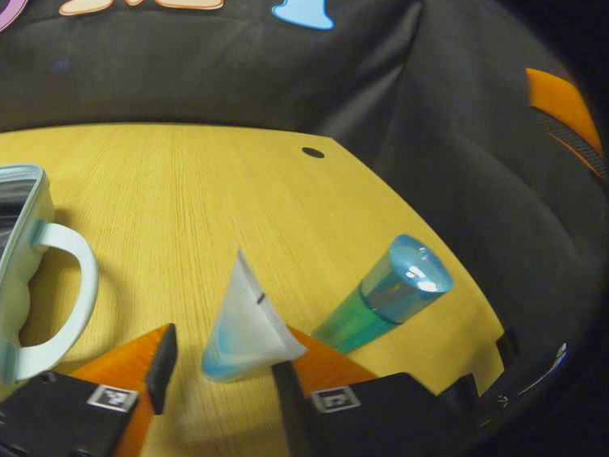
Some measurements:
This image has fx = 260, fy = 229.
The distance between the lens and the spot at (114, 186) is 274 mm.
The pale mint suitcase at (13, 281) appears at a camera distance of 86 mm.
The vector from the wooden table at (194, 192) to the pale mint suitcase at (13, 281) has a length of 261 mm.
